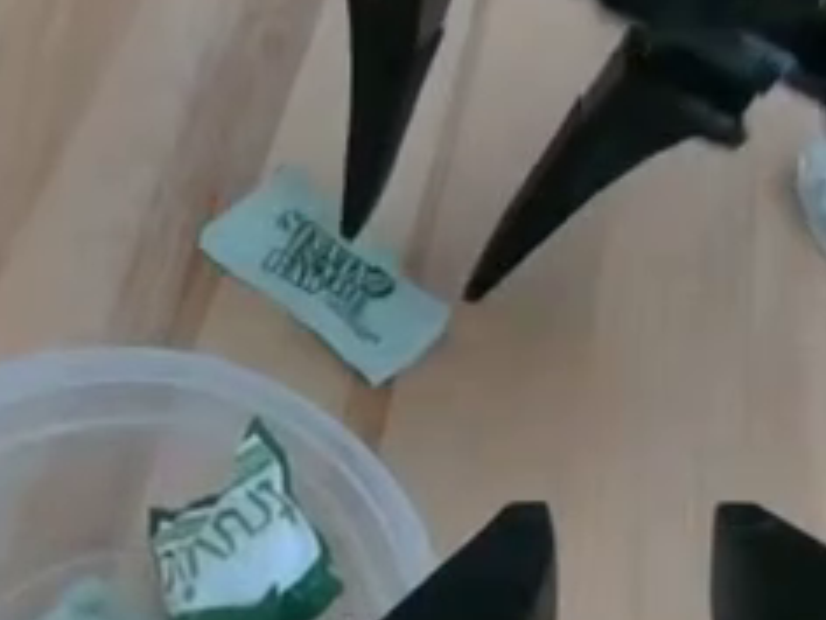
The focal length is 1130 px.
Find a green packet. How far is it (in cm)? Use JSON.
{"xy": [250, 586], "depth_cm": 21.0}
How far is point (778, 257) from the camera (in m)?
0.340
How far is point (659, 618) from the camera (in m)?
0.270
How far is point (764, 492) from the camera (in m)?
0.298
